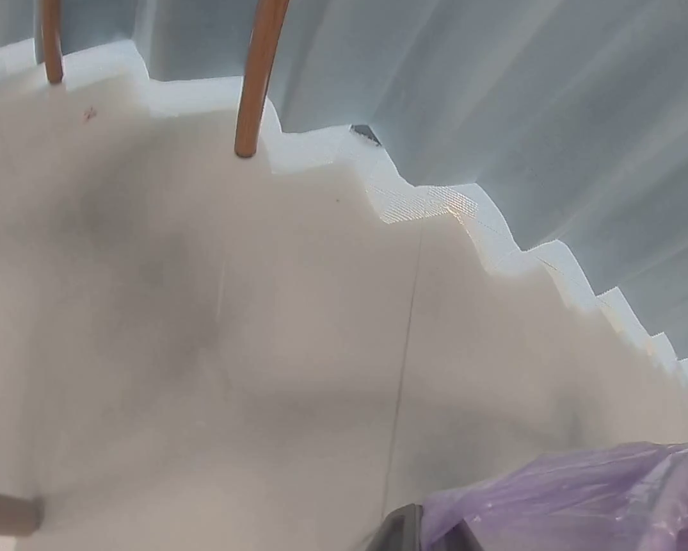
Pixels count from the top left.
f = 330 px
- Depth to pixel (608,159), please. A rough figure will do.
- 34 centimetres
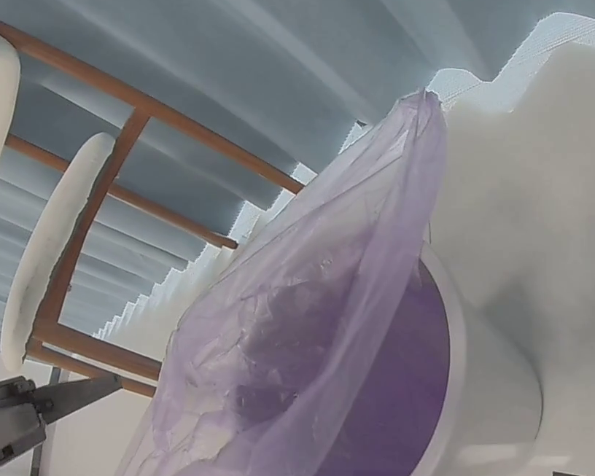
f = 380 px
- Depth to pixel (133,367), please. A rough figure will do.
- 48 centimetres
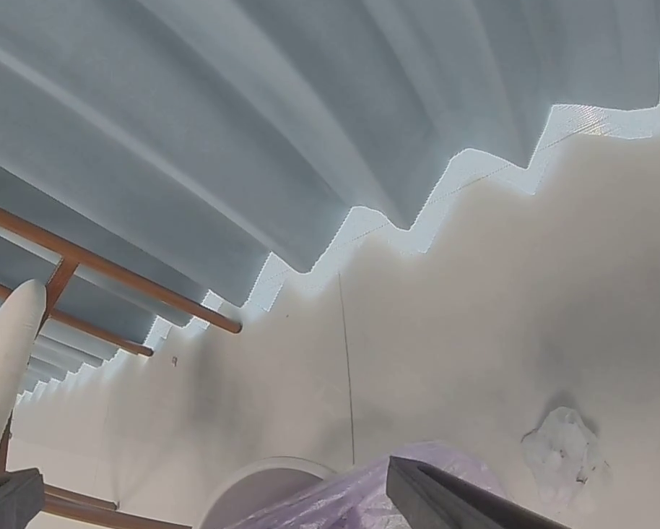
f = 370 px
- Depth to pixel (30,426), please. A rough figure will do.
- 124 centimetres
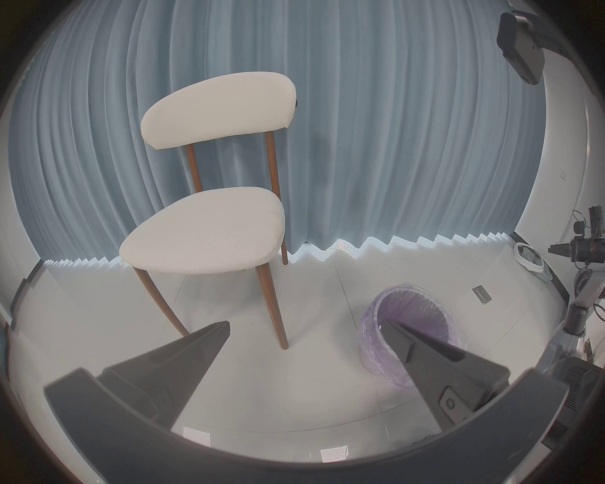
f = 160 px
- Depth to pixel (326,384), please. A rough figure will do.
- 45 centimetres
